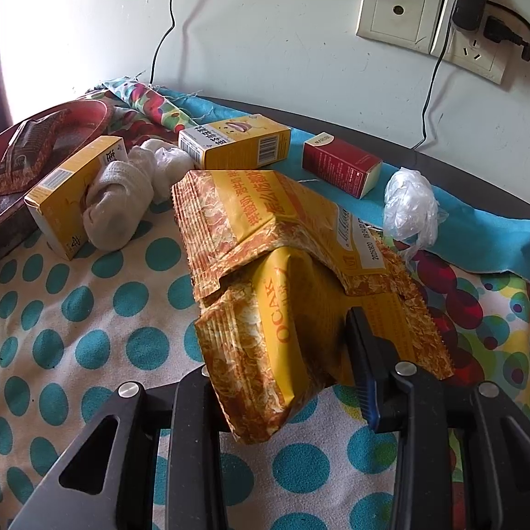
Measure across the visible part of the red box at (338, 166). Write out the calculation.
True size: about 3.8 cm
Edge pixels: (330, 183), (350, 143)
Size in pixels = sqrt((350 - 330)^2 + (183 - 143)^2) = 45 px
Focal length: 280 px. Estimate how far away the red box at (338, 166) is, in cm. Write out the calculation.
Distance from the camera = focal length * true size / size in pixels = 280 * 3.8 / 45 = 23.6 cm
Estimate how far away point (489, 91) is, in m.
0.23
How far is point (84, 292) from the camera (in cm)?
13.3
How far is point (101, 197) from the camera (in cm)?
14.0
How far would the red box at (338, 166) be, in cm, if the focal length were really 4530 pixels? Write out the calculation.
Distance from the camera = focal length * true size / size in pixels = 4530 * 3.8 / 45 = 382.5 cm
